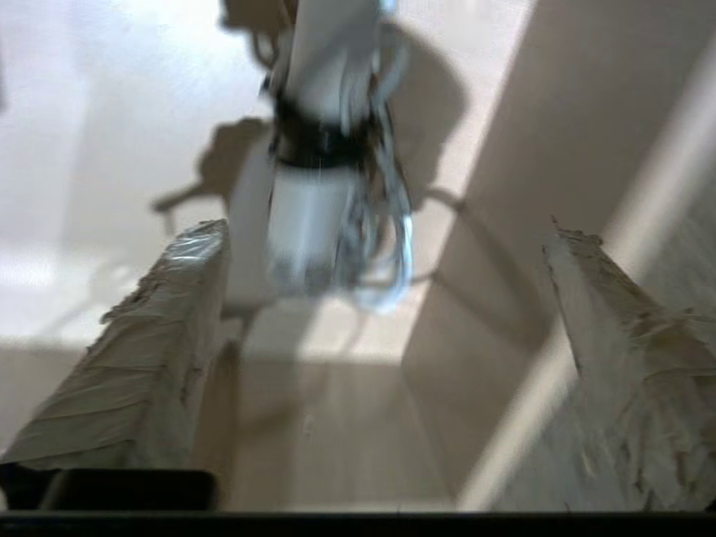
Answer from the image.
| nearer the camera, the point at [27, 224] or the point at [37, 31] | The point at [37, 31]. |
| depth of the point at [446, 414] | 26.8 cm. |
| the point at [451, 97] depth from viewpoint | 24.6 cm. |
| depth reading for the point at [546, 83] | 20.5 cm. |
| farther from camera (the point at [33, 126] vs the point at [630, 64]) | The point at [33, 126]. |
